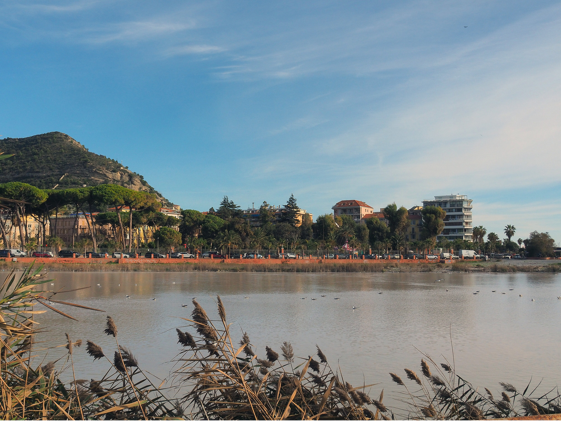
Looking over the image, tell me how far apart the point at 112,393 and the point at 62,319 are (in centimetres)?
1201

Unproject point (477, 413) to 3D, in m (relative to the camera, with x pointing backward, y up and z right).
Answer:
(-4.76, -2.10, 2.03)

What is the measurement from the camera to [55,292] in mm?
3780

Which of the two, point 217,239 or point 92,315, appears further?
point 217,239

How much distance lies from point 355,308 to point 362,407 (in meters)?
15.8

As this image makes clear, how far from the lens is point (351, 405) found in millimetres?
4158

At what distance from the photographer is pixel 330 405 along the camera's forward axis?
445cm

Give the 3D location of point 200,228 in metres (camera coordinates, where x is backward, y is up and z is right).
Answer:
(-77.74, -3.13, -13.75)

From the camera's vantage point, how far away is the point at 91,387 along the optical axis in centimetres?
423

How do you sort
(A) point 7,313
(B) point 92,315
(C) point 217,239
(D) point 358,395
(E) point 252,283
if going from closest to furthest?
(A) point 7,313 < (D) point 358,395 < (B) point 92,315 < (E) point 252,283 < (C) point 217,239

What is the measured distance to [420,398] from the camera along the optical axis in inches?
272

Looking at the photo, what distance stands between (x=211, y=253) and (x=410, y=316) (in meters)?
47.8

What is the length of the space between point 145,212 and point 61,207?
11.9 m

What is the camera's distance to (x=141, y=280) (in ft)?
108

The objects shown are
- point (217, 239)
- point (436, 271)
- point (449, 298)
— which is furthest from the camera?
point (217, 239)

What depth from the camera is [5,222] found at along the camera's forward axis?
5083 cm

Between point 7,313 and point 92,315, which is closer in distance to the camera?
point 7,313

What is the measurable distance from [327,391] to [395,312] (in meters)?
16.3

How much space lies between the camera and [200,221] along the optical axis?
7612cm

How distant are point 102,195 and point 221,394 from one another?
56777 mm

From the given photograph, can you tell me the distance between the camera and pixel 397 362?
34.1 ft

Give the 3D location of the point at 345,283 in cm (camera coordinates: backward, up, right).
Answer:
(-3476, -560, 496)

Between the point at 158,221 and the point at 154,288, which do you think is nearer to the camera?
the point at 154,288
